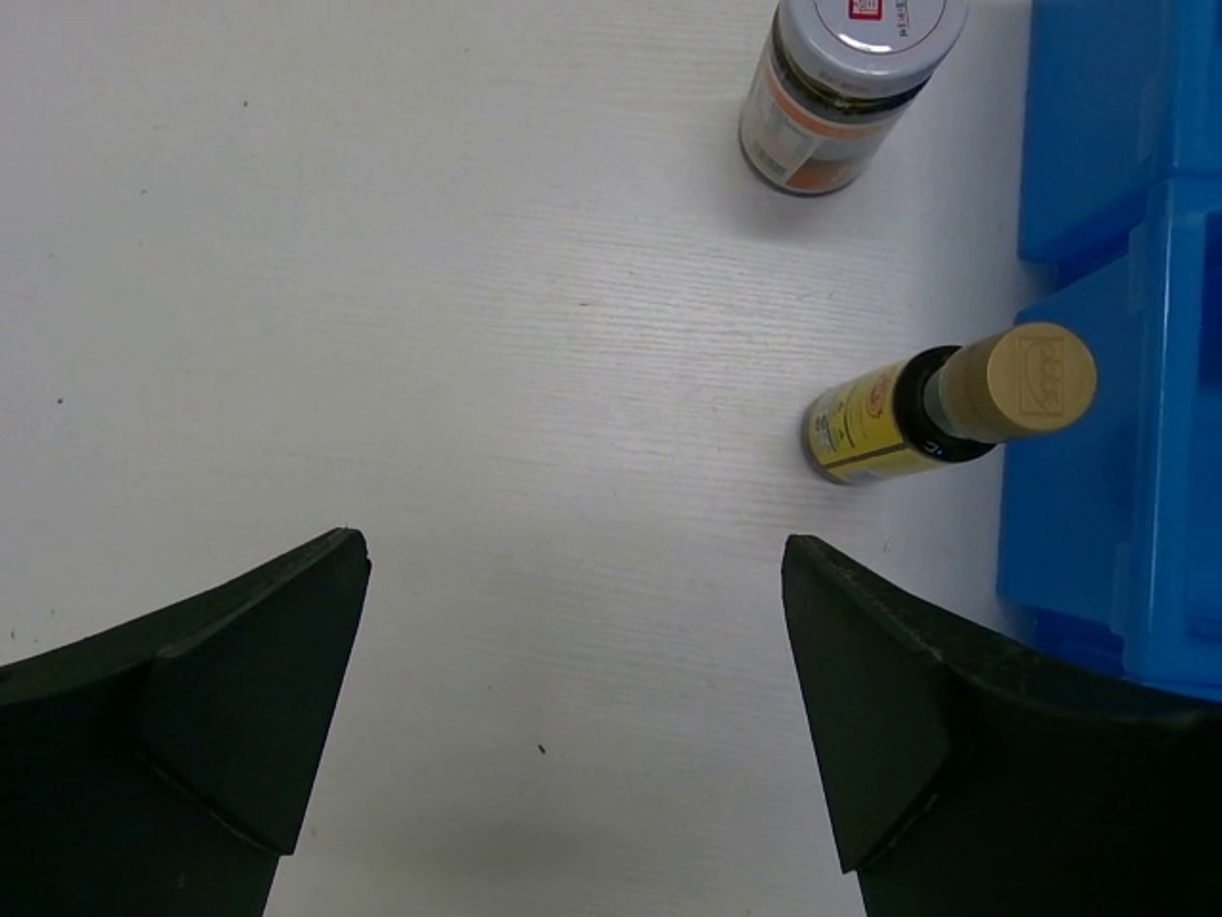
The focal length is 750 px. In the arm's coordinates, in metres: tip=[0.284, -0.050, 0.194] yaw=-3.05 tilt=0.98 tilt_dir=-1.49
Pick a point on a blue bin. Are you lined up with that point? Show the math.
Blue bin: pixel (1114, 497)
Going straight down, the gripper lands at: (581, 544)
Gap right in the picture ≈ 0.175 m
Gap up in the picture ≈ 0.016 m
Picture right, in the arm's axes = (cos(yaw), sin(yaw)) = (cos(-3.05), sin(-3.05)) = (-0.996, -0.091)
Picture up, in the arm's axes = (-sin(yaw), cos(yaw)) = (0.091, -0.996)
Move = gap right * picture right + gap up * picture up = 0.175 * (-0.996, -0.091) + 0.016 * (0.091, -0.996) = (-0.173, -0.032) m
Goal = tip + move = (0.284, -0.050) + (-0.173, -0.032) = (0.111, -0.082) m
Distance to move = sqrt((-0.173)^2 + (-0.032)^2) = 0.176 m
Lined up (within 0.02 m)? 0.176 >= 0.02, so no
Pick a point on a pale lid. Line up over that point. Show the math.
Pale lid: pixel (871, 48)
Going straight down, the gripper lands at: (581, 544)
Gap right in the picture ≈ 0.096 m
Gap up in the picture ≈ 0.165 m
Picture right, in the arm's axes = (cos(yaw), sin(yaw)) = (cos(-3.05), sin(-3.05)) = (-0.996, -0.091)
Picture up, in the arm's axes = (-sin(yaw), cos(yaw)) = (0.091, -0.996)
Move = gap right * picture right + gap up * picture up = 0.096 * (-0.996, -0.091) + 0.165 * (0.091, -0.996) = (-0.081, -0.173) m
Goal = tip + move = (0.284, -0.050) + (-0.081, -0.173) = (0.203, -0.223) m
Distance to move = sqrt((-0.081)^2 + (-0.173)^2) = 0.191 m
Already lined up (within 0.02 m)? 0.191 >= 0.02, so no
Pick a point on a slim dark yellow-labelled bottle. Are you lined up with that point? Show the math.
Slim dark yellow-labelled bottle: pixel (927, 411)
Going straight down, the gripper lands at: (581, 544)
Gap right in the picture ≈ 0.102 m
Gap up in the picture ≈ 0.040 m
Picture right, in the arm's axes = (cos(yaw), sin(yaw)) = (cos(-3.05), sin(-3.05)) = (-0.996, -0.091)
Picture up, in the arm's axes = (-sin(yaw), cos(yaw)) = (0.091, -0.996)
Move = gap right * picture right + gap up * picture up = 0.102 * (-0.996, -0.091) + 0.040 * (0.091, -0.996) = (-0.098, -0.049) m
Goal = tip + move = (0.284, -0.050) + (-0.098, -0.049) = (0.186, -0.099) m
Distance to move = sqrt((-0.098)^2 + (-0.049)^2) = 0.110 m
Lined up (within 0.02 m)? 0.110 >= 0.02, so no
